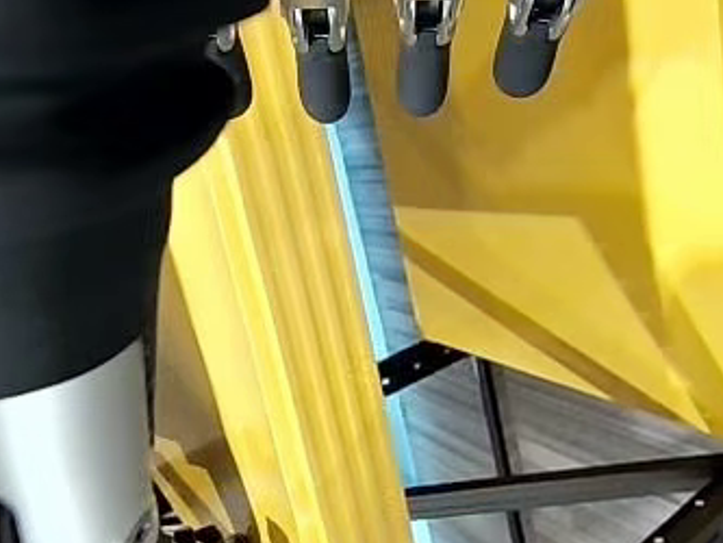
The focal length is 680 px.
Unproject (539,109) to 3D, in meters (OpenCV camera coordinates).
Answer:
(0.138, -0.126, 0.515)

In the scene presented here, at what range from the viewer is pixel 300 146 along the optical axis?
0.764ft

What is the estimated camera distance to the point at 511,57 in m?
0.159

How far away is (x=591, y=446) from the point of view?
2.899ft

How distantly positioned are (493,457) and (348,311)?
864 millimetres

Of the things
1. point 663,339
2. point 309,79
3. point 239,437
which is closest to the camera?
point 309,79

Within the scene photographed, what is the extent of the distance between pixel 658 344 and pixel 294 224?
1.201 feet

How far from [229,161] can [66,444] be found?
157 millimetres

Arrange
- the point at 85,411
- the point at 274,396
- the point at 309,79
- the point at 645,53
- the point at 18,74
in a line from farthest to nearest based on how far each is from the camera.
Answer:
the point at 645,53, the point at 274,396, the point at 309,79, the point at 85,411, the point at 18,74

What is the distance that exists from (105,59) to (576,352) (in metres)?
0.580

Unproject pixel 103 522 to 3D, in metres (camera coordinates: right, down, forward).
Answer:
(-0.030, 0.029, 0.084)

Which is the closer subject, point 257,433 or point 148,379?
point 148,379

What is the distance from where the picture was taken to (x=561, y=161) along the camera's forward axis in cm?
51.7

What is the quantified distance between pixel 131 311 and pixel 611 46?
0.443 metres

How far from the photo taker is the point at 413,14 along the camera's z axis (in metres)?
0.155

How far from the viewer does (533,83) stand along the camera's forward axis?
165 mm

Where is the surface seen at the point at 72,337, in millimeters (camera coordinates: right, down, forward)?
(-27, 6, 65)

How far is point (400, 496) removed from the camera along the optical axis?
0.292 metres

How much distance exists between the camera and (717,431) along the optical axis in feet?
1.601

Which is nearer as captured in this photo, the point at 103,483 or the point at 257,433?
the point at 103,483

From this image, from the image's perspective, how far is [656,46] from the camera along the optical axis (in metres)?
0.408

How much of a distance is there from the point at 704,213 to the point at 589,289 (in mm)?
132
